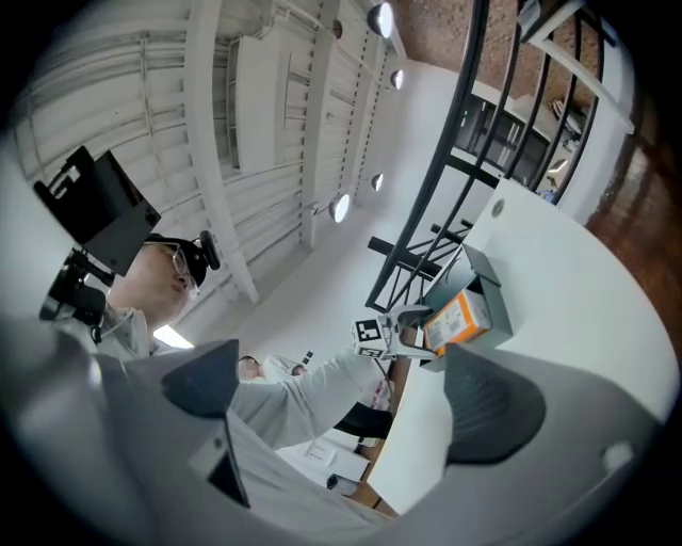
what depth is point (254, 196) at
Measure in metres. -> 2.155 metres
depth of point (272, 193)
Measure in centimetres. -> 246.6 centimetres
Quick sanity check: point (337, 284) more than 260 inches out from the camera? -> no
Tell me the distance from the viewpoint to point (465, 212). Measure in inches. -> 180.0 inches
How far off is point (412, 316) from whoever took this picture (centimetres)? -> 39.3 centimetres
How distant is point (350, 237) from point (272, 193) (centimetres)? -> 289.0 centimetres
